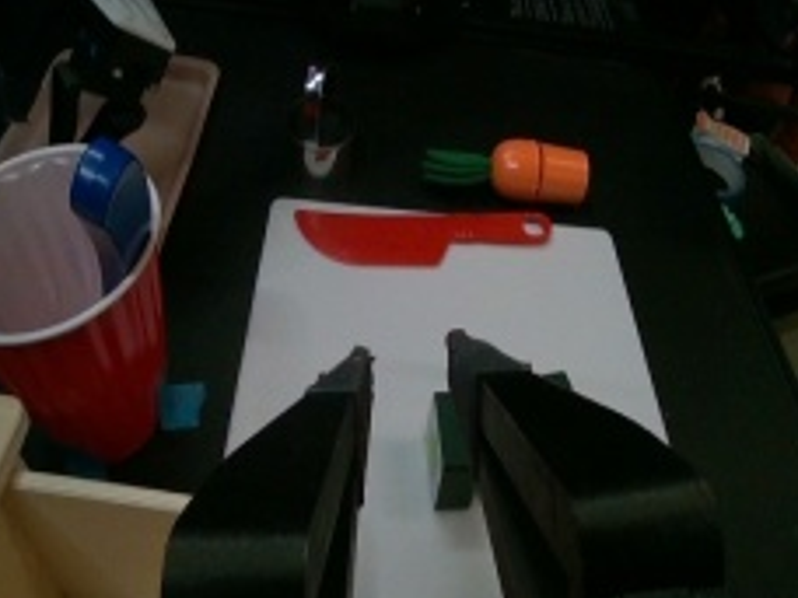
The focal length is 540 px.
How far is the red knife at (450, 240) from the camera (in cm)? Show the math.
True span ≈ 17.2 cm
Endpoints: (305, 238), (543, 242)
Span in pixels = √((543 − 305)² + (242 − 238)²) = 238 px
Distance from the camera = focal length × true span ÷ span in pixels = 540 × 17.2 ÷ 238 = 39.0 cm
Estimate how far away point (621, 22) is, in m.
0.606
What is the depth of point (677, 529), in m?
0.071
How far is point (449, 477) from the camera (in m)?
0.266
